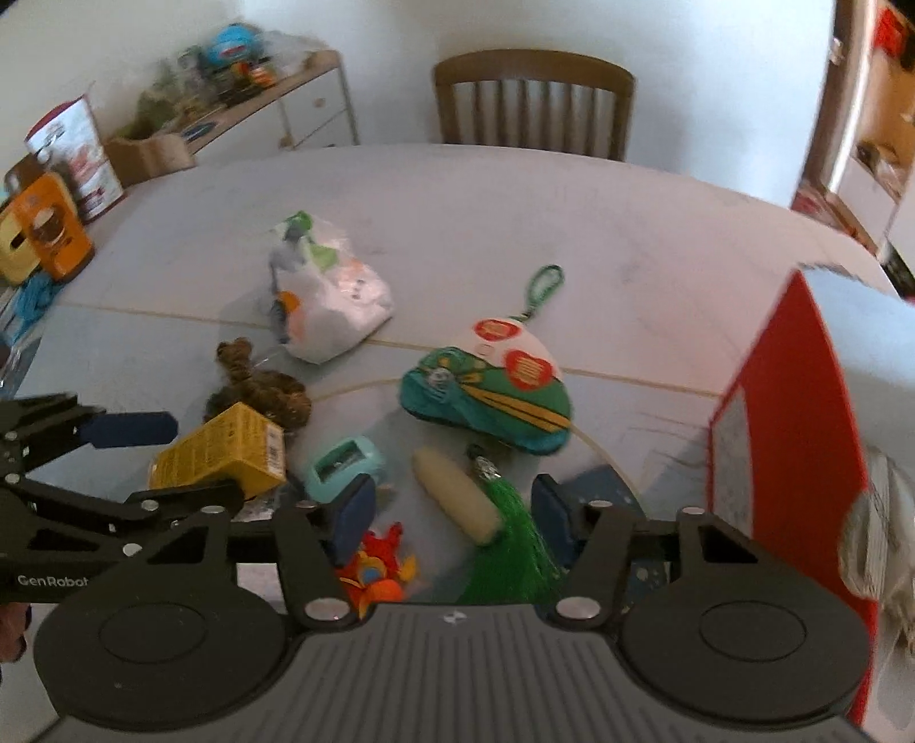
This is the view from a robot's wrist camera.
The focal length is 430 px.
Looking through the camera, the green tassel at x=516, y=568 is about 6.6 inches away.
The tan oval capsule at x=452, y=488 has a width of 0.7 inches.
